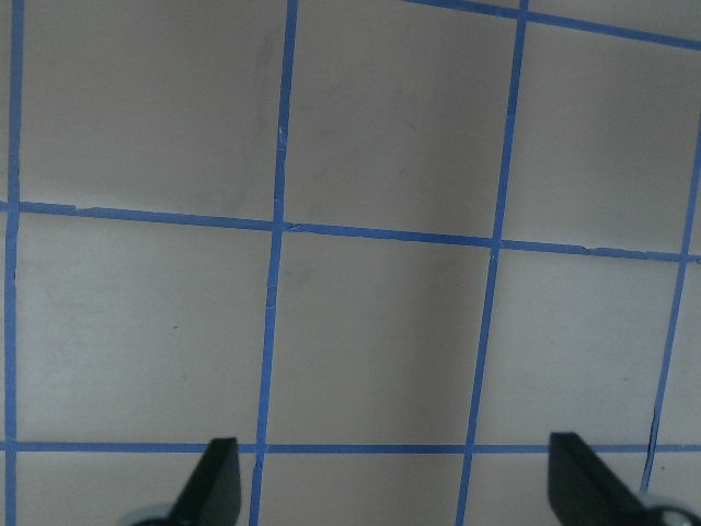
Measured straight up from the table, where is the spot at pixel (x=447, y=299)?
It's 0.0cm up.
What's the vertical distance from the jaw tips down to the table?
The tips are 37.3cm up.
